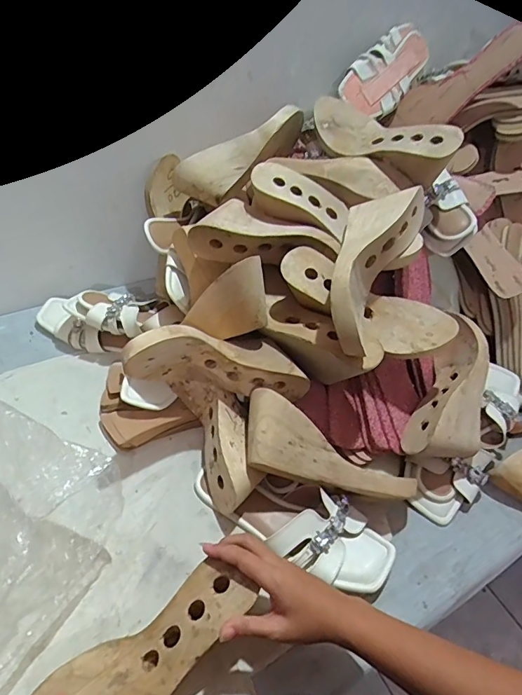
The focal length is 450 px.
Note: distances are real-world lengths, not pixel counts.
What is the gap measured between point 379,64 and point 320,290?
0.392 metres

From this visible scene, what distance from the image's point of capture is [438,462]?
1.900ft

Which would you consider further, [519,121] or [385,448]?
[519,121]

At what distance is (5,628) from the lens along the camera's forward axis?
0.433 m

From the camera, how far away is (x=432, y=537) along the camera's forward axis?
551 millimetres

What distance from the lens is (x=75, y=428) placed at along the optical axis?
1.999ft

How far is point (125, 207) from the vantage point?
0.726 meters

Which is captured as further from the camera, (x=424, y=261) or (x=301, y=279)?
(x=424, y=261)

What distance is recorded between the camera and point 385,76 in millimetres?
681

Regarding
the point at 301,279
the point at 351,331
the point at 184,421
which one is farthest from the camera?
the point at 184,421

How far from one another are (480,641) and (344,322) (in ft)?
3.622

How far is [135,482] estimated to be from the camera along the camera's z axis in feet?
1.849

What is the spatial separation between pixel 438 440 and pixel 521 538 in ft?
0.577

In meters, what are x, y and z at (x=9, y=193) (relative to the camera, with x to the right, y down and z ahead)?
(-0.368, -0.226, 0.655)

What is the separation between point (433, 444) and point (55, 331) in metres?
0.573

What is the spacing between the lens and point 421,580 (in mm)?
514

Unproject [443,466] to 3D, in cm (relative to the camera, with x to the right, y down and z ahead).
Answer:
(23.6, 15.5, 57.9)

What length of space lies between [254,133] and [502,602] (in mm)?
1327

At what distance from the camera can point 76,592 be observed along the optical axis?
47.0 cm

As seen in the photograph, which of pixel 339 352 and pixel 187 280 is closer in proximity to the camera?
pixel 339 352

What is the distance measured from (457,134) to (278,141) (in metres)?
0.248

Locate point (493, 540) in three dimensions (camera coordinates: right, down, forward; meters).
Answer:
(0.288, 0.240, 0.554)

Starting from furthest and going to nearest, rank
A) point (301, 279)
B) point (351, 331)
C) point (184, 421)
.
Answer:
point (184, 421), point (301, 279), point (351, 331)
